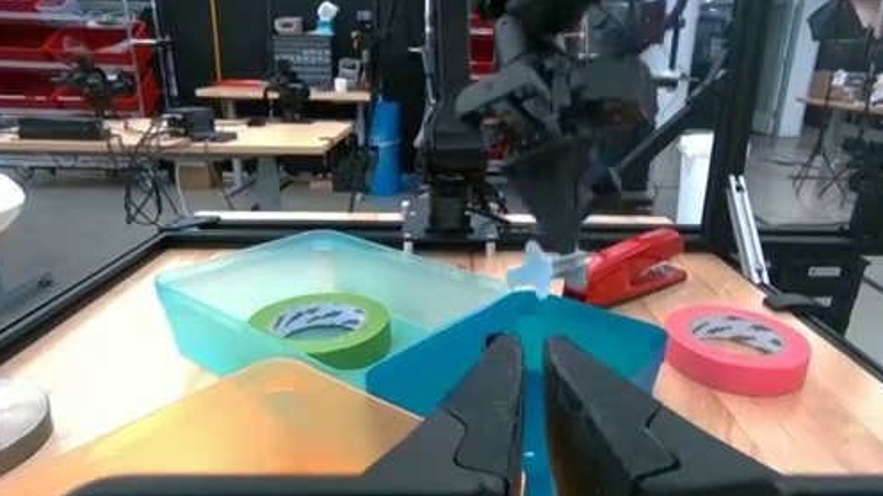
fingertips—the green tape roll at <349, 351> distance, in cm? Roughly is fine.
36 cm
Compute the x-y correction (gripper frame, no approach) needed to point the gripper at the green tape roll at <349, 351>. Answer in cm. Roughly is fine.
left: 12 cm / down: 16 cm
